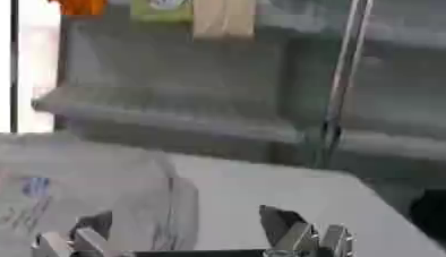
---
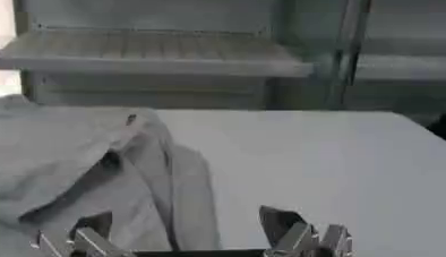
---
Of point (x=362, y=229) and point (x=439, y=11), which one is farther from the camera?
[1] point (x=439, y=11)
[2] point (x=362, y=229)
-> 1
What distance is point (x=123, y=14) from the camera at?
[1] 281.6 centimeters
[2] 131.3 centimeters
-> 2
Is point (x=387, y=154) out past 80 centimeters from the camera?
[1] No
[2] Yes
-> 1
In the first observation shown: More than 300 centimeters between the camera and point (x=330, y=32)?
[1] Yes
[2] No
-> 2
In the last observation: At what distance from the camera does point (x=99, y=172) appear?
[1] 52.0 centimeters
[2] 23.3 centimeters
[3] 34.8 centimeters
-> 3
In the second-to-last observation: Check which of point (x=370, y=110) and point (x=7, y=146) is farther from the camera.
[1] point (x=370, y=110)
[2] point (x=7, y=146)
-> 1
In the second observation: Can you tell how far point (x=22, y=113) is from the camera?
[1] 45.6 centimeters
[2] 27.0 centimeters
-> 1
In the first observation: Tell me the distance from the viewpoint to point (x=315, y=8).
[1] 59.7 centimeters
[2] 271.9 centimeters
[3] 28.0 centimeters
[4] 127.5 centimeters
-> 4
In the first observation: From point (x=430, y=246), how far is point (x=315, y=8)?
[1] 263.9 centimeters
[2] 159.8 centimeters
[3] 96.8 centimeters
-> 3
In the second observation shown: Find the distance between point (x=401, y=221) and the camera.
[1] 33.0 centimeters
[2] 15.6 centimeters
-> 1
